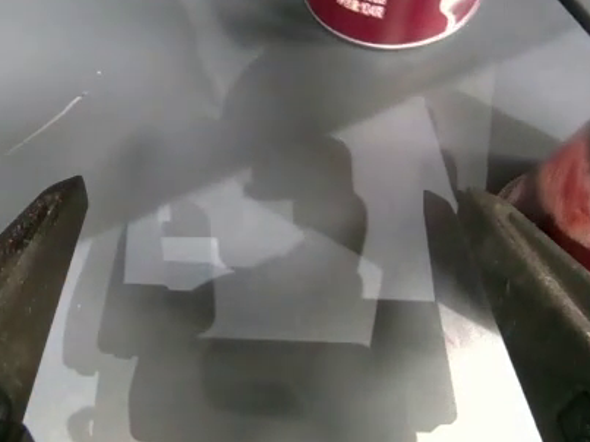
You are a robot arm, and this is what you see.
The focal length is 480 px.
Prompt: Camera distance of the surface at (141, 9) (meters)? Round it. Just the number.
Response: 0.21

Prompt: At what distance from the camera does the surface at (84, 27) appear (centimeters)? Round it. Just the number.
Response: 21

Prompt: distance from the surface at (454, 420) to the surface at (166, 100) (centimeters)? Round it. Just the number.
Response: 16

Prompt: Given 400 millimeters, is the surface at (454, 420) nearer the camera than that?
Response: Yes.

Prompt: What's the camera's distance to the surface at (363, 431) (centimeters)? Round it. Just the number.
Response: 15

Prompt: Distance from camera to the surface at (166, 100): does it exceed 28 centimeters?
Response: No.

